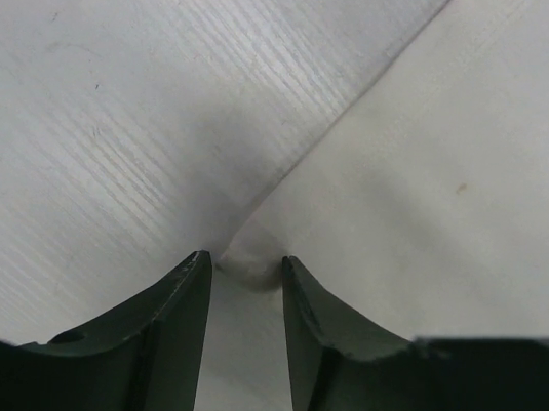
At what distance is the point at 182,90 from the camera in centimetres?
13.6

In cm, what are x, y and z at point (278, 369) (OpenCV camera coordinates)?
(0.2, 6.7, 16.2)

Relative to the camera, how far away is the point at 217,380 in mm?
162

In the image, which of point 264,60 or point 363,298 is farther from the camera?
point 363,298

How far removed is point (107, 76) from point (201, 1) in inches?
1.55

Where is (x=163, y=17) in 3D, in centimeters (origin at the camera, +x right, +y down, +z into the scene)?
(-3.6, -6.1, 13.0)

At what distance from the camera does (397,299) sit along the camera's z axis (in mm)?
159

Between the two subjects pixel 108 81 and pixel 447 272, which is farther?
pixel 447 272

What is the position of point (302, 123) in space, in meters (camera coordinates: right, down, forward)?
(0.009, -0.028, 0.141)

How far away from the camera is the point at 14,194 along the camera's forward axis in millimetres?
138

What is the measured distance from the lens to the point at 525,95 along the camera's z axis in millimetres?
145

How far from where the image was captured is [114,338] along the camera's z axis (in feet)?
0.232

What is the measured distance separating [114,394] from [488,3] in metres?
0.156

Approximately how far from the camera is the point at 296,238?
15.0 centimetres

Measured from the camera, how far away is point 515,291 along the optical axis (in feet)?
0.533

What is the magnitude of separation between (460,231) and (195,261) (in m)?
0.100

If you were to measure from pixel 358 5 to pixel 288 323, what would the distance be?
0.104 m

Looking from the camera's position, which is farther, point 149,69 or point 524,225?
point 524,225

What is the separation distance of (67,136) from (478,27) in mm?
145

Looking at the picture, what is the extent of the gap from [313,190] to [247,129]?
32mm

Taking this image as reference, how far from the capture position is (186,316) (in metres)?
0.103
